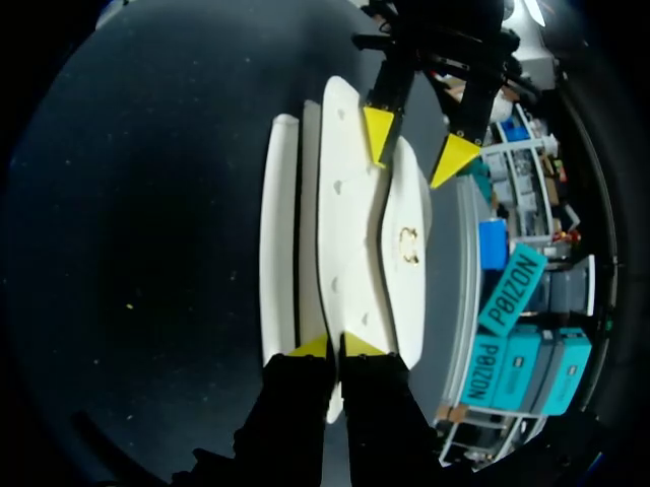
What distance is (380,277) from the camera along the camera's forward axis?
128 mm

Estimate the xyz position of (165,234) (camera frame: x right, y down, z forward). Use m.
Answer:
(-0.091, -0.010, 0.089)

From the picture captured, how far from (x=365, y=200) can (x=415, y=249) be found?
6.6 cm

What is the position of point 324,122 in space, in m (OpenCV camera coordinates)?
(-0.006, -0.066, 0.095)

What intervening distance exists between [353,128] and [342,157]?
0.030 metres

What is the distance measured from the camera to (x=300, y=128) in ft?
0.484

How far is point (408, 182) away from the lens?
163 millimetres

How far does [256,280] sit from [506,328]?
2.945 ft

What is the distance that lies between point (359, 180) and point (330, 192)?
0.028m

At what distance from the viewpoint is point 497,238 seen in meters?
0.661

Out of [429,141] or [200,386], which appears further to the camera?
[429,141]

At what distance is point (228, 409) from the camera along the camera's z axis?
0.102 m

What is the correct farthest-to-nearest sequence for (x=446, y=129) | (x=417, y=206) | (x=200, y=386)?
(x=446, y=129) > (x=417, y=206) > (x=200, y=386)

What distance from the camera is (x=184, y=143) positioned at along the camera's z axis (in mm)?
93

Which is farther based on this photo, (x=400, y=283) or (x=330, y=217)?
(x=400, y=283)

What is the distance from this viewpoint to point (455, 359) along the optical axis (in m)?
0.724

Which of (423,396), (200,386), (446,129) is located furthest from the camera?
(446,129)

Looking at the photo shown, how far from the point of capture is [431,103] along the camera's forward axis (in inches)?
16.84

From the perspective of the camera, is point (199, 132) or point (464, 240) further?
point (464, 240)

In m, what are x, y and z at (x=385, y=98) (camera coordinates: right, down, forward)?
(0.032, -0.101, 0.113)

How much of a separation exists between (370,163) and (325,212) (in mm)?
57

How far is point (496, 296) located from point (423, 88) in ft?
2.479

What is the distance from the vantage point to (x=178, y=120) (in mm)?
87
